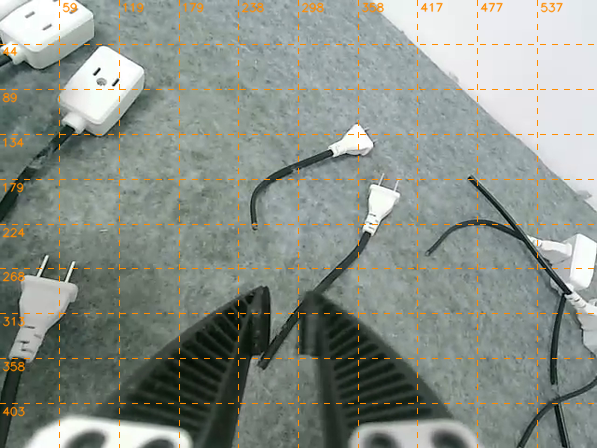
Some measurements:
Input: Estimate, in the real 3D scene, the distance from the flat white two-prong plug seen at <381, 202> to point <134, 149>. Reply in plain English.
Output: About 17.5 cm.
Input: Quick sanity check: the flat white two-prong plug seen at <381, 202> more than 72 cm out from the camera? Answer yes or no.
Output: No
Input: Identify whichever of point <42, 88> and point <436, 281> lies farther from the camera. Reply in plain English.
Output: Looks like point <436, 281>.
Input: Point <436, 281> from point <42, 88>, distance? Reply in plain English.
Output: 29.4 cm or so.
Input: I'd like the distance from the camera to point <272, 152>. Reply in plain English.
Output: Point <272, 152> sits about 30.3 cm away.
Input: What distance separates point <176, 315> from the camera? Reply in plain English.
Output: Roughly 22.8 cm.
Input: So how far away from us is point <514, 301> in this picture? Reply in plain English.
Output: It's 34.7 cm away.
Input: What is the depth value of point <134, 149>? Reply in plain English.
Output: That's 25.9 cm.
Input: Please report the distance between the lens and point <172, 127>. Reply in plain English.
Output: Close to 27.7 cm.
